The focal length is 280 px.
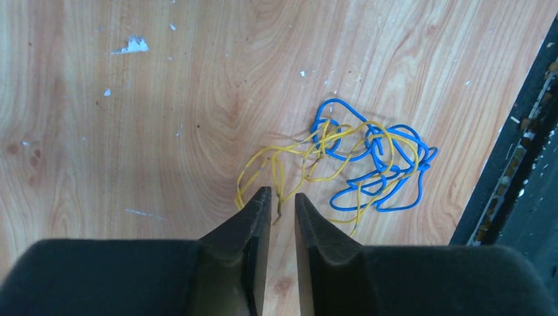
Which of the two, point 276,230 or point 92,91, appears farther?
point 276,230

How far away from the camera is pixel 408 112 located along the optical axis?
0.172 m

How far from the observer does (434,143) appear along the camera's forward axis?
18.1cm

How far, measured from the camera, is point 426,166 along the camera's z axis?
183 mm

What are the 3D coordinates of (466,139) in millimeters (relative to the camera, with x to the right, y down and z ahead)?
(119, -14, 184)

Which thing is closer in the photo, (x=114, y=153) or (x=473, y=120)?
(x=114, y=153)

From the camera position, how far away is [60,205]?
0.522 feet

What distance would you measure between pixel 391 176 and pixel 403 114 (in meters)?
0.040

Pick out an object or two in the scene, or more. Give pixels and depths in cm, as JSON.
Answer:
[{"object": "black rail", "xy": [519, 172], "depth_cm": 20.6}]

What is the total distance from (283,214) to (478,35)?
157 millimetres

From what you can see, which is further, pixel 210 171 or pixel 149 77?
pixel 210 171

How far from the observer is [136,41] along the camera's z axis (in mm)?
140

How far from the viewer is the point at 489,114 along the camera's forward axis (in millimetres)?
181

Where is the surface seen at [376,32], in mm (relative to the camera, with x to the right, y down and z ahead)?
(50, -70, 155)

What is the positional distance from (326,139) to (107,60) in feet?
0.403

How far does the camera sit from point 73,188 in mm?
157

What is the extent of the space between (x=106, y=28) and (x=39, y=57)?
0.115 feet

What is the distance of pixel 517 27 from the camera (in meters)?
0.165
